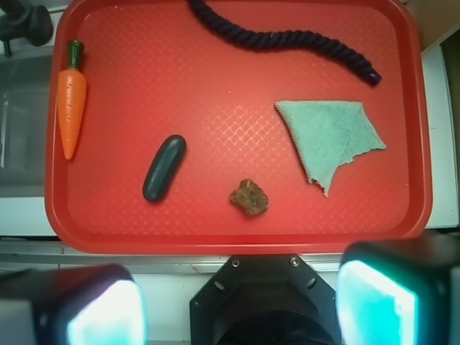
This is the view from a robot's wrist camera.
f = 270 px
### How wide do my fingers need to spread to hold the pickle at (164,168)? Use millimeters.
25 millimeters

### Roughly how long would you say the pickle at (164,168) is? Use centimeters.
7.4 centimeters

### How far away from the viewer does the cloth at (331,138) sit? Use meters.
0.287 meters

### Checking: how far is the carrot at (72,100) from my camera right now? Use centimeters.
26.6 centimeters

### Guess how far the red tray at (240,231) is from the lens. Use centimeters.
28.3 centimeters

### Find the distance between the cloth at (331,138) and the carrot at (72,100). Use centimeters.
27.6 centimeters

